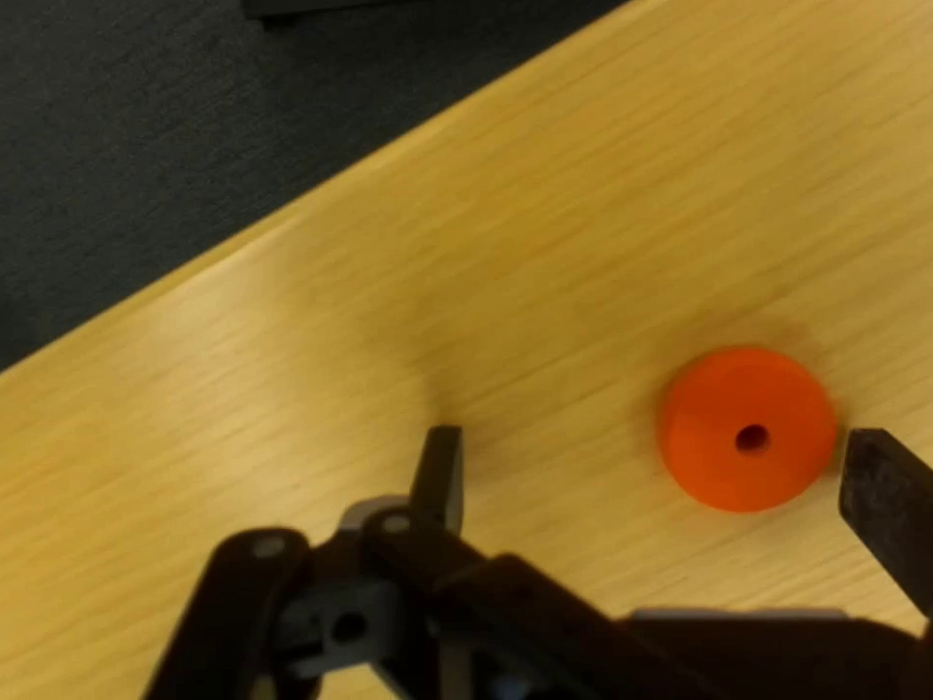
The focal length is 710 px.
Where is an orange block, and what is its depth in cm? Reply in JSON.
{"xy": [721, 407], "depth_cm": 15.2}
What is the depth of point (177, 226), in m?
1.183
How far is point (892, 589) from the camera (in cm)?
17.7
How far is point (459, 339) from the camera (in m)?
0.155
